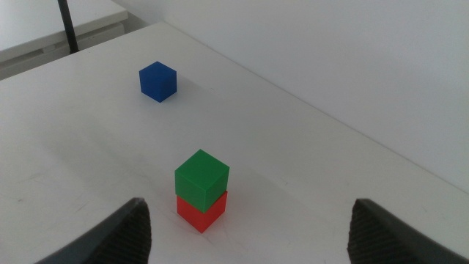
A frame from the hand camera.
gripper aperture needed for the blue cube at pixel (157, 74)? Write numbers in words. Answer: Eight centimetres
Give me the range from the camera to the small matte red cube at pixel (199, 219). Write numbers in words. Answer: Forty-six centimetres
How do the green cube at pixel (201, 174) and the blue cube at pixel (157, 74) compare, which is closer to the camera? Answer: The green cube
